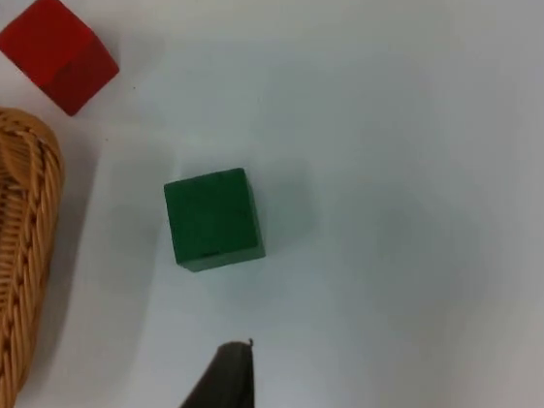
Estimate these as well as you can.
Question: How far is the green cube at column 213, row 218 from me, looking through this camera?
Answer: 34.3 centimetres

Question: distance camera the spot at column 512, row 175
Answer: 38.7 centimetres

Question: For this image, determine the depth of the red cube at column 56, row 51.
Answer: 37.3 centimetres

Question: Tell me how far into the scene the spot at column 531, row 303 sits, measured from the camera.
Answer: 36.6 centimetres

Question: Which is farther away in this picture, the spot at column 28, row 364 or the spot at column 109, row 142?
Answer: the spot at column 109, row 142

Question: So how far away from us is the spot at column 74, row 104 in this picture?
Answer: 40.7 centimetres

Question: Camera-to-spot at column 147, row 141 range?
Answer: 40.9 centimetres

